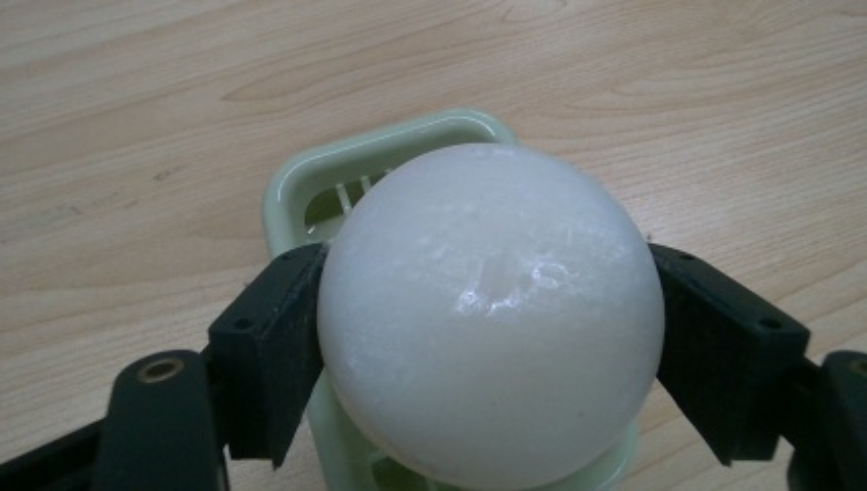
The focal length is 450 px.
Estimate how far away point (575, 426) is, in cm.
7.1
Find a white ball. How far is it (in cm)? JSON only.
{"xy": [491, 293], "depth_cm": 7.0}
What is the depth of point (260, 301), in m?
0.074
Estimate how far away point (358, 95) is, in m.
0.184
